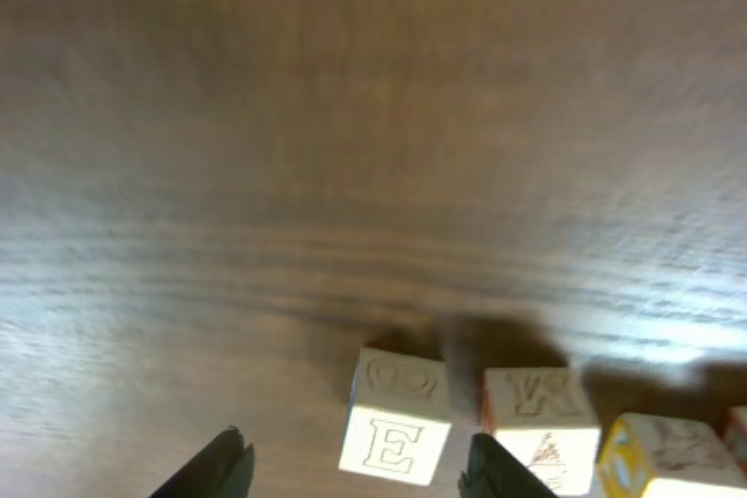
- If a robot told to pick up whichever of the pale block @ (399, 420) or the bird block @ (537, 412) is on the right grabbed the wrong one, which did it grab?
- the pale block
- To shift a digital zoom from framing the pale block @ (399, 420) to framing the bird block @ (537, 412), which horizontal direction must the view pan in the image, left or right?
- right
